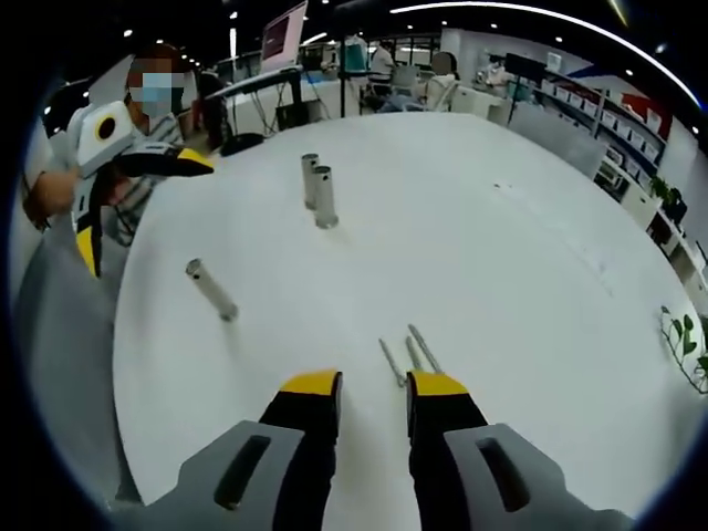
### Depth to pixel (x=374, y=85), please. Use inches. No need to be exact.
About 96 in

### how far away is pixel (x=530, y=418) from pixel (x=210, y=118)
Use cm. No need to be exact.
About 410 cm

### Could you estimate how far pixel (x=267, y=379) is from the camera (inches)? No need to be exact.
About 6 in

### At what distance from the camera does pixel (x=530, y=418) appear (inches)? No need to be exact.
About 5 in

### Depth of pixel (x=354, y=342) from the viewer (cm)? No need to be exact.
About 16 cm

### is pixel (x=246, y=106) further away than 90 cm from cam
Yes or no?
Yes

